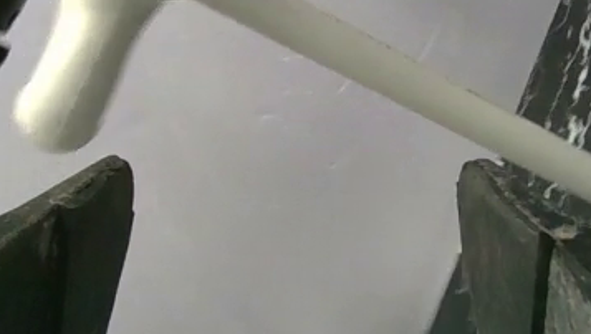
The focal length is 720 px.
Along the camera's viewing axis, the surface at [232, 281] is 67.7 cm out.
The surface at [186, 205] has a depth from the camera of 65.6 cm.
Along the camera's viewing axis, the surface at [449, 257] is 73.4 cm out.
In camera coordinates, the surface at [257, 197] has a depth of 67.3 cm.
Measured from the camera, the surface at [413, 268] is 72.7 cm away.
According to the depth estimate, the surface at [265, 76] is 66.0 cm from the camera.
